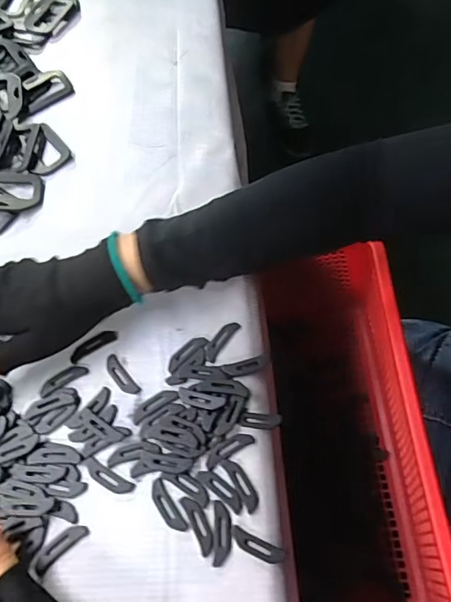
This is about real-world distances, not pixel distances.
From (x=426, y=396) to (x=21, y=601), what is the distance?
1.217 feet

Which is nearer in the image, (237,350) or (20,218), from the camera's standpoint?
(237,350)

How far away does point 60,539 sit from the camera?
0.318m

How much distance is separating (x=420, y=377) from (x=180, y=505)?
0.285 meters

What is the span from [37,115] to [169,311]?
10.28 inches

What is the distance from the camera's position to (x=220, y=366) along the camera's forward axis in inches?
14.02

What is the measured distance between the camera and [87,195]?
1.443 ft

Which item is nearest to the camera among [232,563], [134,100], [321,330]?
[232,563]

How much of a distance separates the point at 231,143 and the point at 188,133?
4.2 centimetres

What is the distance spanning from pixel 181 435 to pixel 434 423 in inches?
10.42

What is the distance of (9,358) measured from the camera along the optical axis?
33.8 cm

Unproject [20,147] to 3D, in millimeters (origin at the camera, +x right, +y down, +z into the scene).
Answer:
(-197, -148, 467)

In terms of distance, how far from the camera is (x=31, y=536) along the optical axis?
1.048ft

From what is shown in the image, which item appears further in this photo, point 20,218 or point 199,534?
point 20,218

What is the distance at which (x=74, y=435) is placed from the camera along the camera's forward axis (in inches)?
13.52

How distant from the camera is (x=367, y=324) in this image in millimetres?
527

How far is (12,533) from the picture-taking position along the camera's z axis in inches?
12.58

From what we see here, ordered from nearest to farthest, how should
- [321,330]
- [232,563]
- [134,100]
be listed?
[232,563] → [134,100] → [321,330]

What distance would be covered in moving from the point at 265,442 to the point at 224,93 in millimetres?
340

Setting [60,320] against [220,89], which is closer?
[60,320]

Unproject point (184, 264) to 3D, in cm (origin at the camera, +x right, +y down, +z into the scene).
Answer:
(-2.9, -2.7, 34.9)

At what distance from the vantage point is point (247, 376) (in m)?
0.354

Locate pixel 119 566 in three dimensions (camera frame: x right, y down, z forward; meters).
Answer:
(-0.064, 0.159, 0.310)
